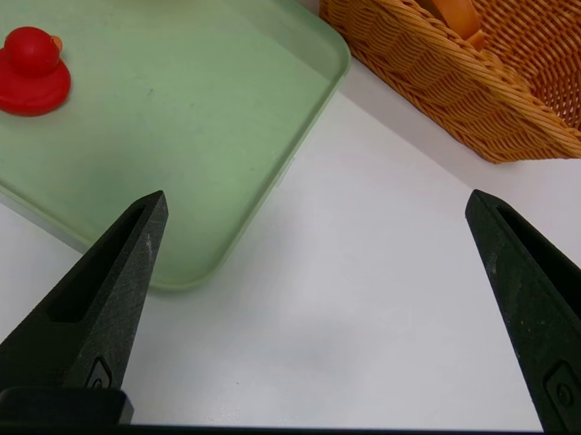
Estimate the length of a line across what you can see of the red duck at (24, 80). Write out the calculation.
Actual span ≈ 5.0 cm
Edges: (10, 113), (46, 33)
Span in the image = sqrt((46 - 10)^2 + (113 - 33)^2) = 88 px
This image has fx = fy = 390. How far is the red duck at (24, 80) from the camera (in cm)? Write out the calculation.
Distance from the camera = focal length * actual span / span in the image = 390 * 5.0 / 88 = 22.2 cm
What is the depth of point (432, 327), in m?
0.29
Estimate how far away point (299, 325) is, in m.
0.26
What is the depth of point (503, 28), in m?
0.40
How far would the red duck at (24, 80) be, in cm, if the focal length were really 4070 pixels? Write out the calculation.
Distance from the camera = focal length * actual span / span in the image = 4070 * 5.0 / 88 = 231.2 cm
